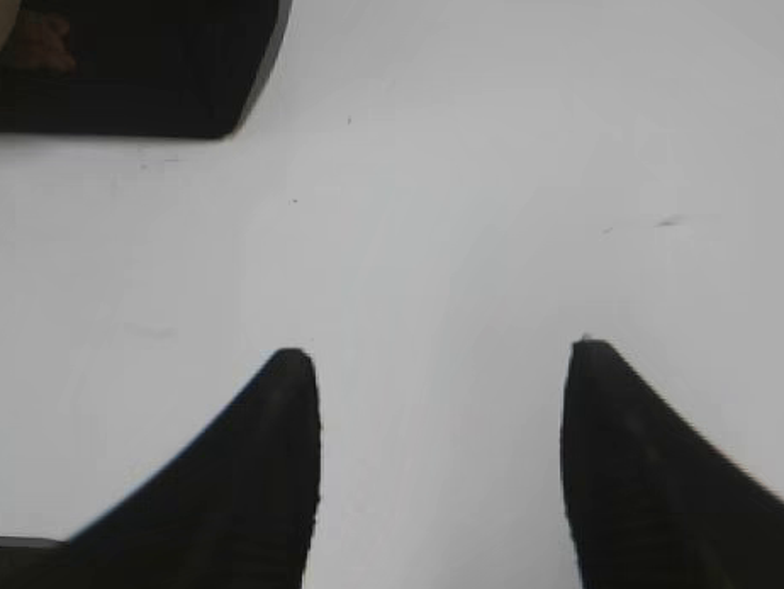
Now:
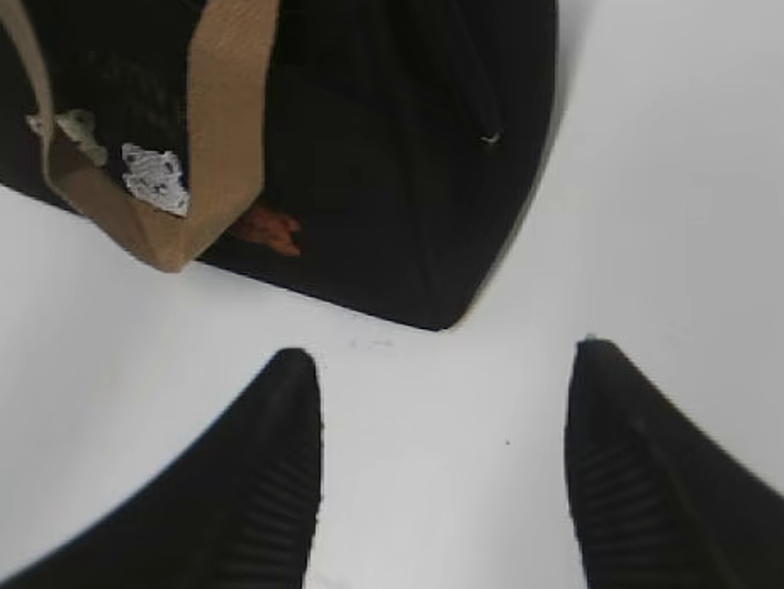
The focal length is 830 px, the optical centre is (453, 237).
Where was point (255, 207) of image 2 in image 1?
[25, 13]
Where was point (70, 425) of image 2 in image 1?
out of view
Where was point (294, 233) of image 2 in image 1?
[65, 37]
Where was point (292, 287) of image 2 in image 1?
[78, 128]
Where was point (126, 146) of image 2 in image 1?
out of view
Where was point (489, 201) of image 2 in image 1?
[237, 15]
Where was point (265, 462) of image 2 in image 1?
on the gripper
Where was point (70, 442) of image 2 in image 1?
out of view
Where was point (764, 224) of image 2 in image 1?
[466, 25]
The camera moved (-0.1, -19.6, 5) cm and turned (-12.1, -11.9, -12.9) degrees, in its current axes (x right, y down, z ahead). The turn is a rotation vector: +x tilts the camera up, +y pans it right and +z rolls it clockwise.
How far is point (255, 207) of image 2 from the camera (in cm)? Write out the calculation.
Match in image 1: (25, 13)
Lens distortion: small
Without the rotation = (25, 13) rotated by (12.1, 11.9, 12.9) degrees = (275, -238)
Shift in y = -238 - 207 = -445 px
Pixels from centre = -238 - 237 = -475 px
Depth = (focal length · move down - pixels from centre · move ahead) / shift = (830 · (-19.6) - (-475) · 5) / (-445) = (-16268 - (-2375)) / (-445) = -13893 / (-445) = 31.2 cm
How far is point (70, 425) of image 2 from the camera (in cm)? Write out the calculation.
Match in image 1: out of view, so can't triangulate
Estimated depth ≈ 37.1 cm
